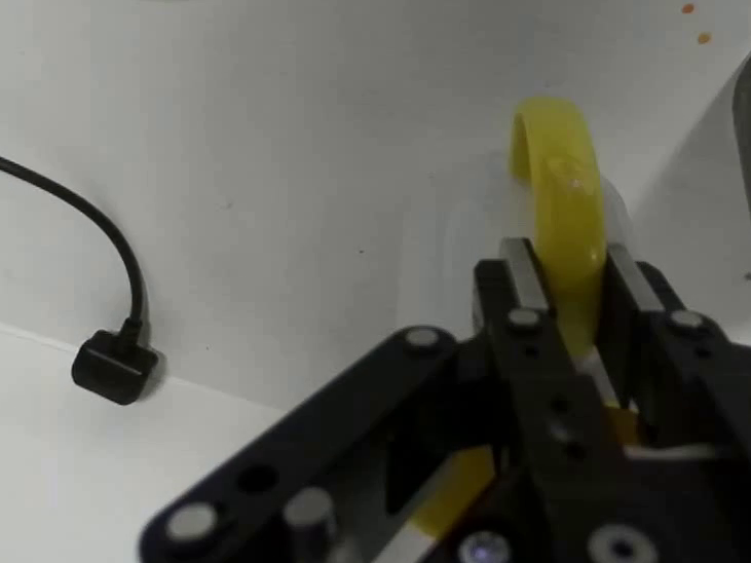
<question>Is the width of the black plug above 100 mm?</question>
<answer>no</answer>
<question>Estimate the camera's range to the black plug. In millimetres, please.</question>
<answer>approximately 476 mm</answer>
